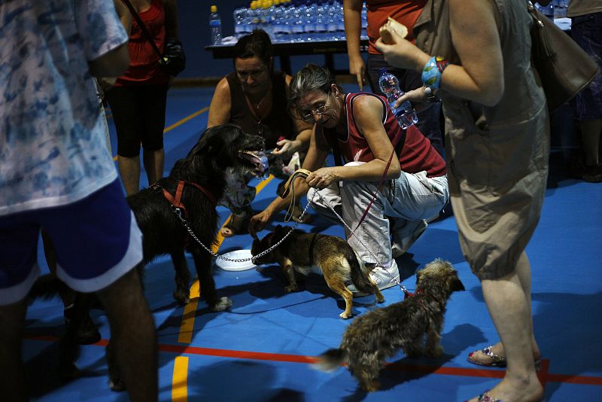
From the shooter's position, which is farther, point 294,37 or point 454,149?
point 294,37

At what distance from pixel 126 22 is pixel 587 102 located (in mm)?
3467

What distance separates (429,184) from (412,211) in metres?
0.19

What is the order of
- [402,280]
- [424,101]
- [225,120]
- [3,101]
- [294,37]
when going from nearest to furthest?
[3,101]
[424,101]
[402,280]
[225,120]
[294,37]

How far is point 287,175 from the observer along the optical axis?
15.5 feet

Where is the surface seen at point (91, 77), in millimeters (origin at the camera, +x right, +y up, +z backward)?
(-593, 348, -1825)

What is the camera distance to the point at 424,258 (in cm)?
393

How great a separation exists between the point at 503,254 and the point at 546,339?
37.5 inches

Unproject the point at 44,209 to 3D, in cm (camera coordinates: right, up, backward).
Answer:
(-69, -2, -174)

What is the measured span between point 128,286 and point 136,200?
1416mm

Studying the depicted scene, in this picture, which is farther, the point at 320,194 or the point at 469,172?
the point at 320,194

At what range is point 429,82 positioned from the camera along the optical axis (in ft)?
6.72

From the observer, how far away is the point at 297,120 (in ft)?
14.7

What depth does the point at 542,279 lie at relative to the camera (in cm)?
354

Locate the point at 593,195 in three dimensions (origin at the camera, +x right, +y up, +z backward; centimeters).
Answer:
(214, 4, -473)

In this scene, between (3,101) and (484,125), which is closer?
(3,101)

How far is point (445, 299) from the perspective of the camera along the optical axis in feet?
9.39

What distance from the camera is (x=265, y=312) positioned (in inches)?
137

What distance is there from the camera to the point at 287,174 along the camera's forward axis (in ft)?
15.5

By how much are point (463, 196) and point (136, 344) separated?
1209mm

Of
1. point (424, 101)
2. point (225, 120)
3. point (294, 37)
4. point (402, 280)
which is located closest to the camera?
point (424, 101)

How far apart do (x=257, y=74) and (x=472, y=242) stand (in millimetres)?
2337

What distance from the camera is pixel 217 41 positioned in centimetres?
798
